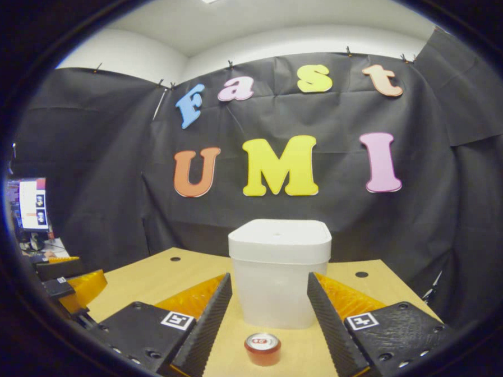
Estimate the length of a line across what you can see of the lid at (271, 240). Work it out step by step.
Actual size ≈ 18.8 cm
Endpoints: (228, 240), (330, 242)
Apparent size = √((330 - 228)² + (242 - 240)²) = 102 px
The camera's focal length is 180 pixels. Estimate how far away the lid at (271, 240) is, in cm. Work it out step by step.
Depth = focal length × actual size / apparent size = 180 × 18.8 / 102 = 33.2 cm
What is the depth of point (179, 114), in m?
0.986
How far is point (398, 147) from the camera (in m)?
0.637
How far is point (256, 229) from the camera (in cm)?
39.3
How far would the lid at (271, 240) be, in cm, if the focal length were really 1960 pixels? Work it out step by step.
Depth = focal length × actual size / apparent size = 1960 × 18.8 / 102 = 361.3 cm
